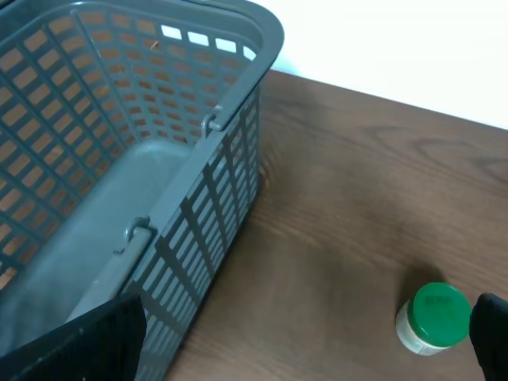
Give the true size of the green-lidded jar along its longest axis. 9.3 centimetres
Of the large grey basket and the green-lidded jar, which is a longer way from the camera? The large grey basket
